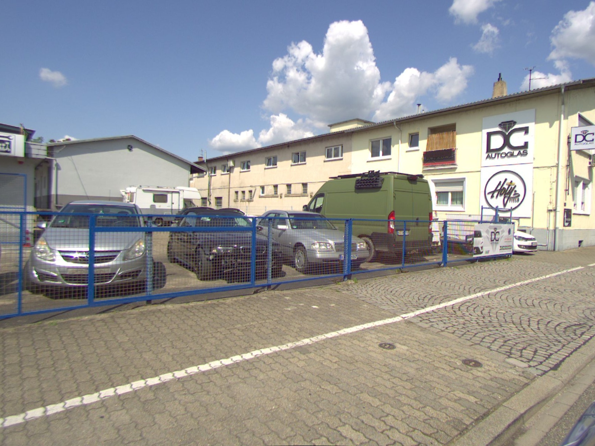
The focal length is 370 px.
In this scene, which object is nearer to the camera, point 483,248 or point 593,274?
point 593,274

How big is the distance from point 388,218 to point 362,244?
982 millimetres

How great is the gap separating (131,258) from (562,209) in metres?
18.1

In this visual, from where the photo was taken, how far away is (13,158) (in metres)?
11.6

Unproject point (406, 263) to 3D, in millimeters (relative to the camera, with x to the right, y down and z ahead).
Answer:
(3097, 1109, 10366)

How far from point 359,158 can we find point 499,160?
9.69 m

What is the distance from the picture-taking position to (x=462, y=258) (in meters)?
12.3

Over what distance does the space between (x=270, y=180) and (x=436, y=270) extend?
26.4m

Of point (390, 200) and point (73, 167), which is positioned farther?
point (73, 167)

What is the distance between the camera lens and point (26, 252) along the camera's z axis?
430cm

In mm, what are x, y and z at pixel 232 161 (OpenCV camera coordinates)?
(-6868, -6350, 39690)

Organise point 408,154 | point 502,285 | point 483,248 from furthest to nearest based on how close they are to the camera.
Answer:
point 408,154, point 483,248, point 502,285

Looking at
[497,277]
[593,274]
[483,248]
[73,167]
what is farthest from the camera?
[73,167]

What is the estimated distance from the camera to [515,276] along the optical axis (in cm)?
876

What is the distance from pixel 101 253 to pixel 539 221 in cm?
1843

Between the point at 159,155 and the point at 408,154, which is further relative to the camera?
the point at 159,155

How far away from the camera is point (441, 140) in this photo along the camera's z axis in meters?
20.8

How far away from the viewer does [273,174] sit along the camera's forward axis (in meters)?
34.2

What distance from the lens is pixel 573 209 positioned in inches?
661

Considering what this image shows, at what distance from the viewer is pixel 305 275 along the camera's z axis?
26.4ft

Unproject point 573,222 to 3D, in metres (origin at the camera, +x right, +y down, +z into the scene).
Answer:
(13.10, -0.04, 17.09)

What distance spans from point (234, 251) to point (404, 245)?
4.21 metres

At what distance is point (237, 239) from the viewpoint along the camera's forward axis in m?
6.40
